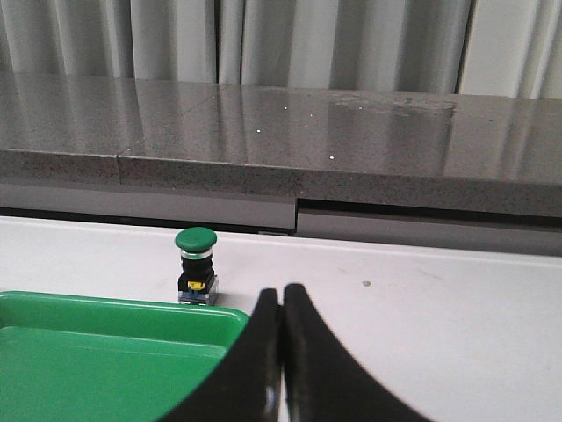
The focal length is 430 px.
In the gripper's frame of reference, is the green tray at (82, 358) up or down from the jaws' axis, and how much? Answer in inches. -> down: 7
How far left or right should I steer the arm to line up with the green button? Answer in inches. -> left: 3
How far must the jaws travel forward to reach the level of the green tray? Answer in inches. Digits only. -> 8
